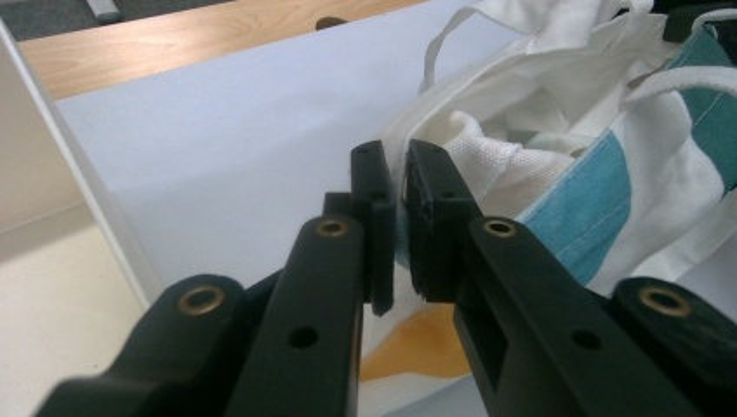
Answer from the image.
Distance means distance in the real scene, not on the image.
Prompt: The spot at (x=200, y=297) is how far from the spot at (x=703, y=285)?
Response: 45.2cm

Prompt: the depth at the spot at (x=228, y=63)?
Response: 34.7cm

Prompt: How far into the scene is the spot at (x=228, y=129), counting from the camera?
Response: 30.9cm

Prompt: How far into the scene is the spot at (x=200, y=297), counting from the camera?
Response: 6.5cm

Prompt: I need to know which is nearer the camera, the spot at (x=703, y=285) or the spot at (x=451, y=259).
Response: the spot at (x=451, y=259)

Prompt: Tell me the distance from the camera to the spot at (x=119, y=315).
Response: 22.2cm

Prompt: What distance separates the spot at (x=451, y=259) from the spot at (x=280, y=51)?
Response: 34.7cm

